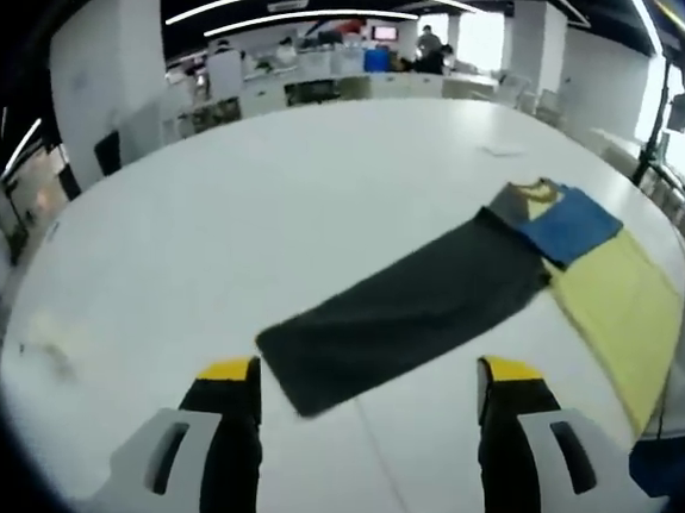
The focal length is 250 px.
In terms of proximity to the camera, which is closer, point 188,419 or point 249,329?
point 188,419

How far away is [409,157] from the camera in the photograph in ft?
1.482

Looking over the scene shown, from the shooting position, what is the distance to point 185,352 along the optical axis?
202mm

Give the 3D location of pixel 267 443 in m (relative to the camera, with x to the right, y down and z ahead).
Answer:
(-0.061, 0.141, 0.147)

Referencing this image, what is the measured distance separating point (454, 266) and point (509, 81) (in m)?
2.798

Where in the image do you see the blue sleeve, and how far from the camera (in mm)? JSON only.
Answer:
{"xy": [574, 224], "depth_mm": 285}

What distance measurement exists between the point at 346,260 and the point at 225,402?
0.695ft

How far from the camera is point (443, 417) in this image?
152mm

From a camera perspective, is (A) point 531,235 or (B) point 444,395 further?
(A) point 531,235

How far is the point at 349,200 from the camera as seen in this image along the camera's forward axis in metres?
0.354

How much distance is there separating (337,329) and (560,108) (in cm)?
438.9

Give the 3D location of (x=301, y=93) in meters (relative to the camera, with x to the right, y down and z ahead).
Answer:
(-0.565, -2.068, 2.714)

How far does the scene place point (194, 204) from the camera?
39.2 cm

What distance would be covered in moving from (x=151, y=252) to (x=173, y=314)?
0.149 meters

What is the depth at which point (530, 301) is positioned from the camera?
0.211 meters

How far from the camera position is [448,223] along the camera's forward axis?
308mm

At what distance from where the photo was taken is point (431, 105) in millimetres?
804

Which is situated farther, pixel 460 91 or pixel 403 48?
pixel 403 48
